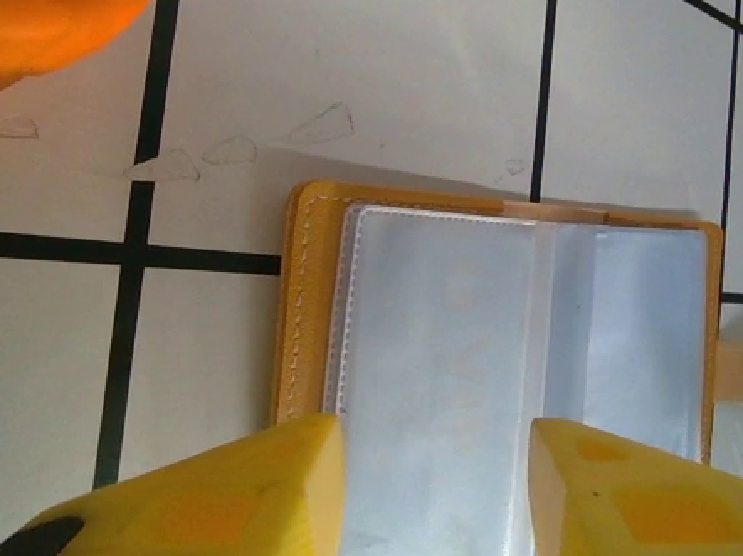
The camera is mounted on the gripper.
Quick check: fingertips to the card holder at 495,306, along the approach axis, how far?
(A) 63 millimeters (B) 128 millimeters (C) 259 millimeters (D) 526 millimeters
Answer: (A)
